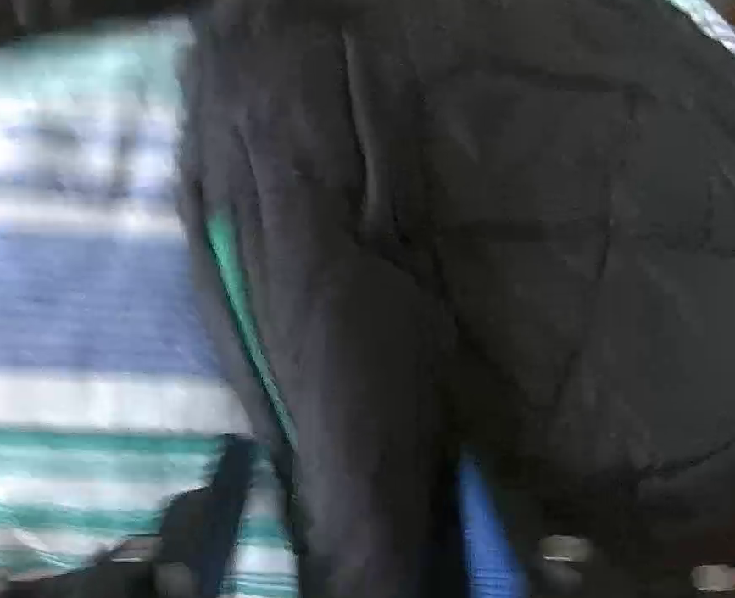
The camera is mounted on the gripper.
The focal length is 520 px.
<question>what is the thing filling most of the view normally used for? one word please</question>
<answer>wearing</answer>
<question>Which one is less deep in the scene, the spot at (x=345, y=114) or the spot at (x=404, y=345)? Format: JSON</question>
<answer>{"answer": "spot at (x=404, y=345)"}</answer>
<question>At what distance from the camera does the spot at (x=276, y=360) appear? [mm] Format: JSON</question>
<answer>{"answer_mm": 126}</answer>
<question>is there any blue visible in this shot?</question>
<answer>yes, there's some blue in view.</answer>
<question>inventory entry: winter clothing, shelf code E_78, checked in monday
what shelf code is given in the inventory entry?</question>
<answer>the shelf code is E_78.</answer>
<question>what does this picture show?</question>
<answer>a black garment with stitched seams lies over a cloth striped in white, blue and green, with dark gripper parts at the bottom edge.</answer>
